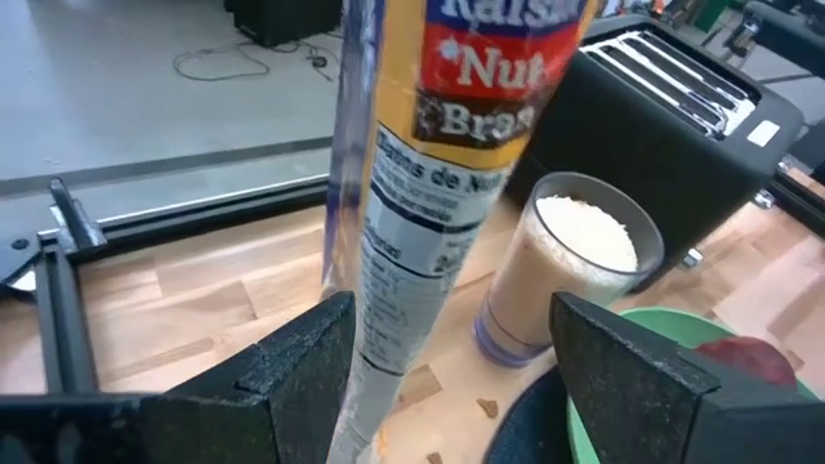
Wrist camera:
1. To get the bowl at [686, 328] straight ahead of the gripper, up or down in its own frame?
down
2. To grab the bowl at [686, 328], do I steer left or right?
right
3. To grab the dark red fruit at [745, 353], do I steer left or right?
right
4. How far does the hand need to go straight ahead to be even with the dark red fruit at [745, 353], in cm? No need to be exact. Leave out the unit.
17
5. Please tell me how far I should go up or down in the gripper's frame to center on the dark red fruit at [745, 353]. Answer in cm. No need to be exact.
14 down
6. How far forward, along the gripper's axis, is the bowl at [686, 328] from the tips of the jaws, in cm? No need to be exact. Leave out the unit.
22
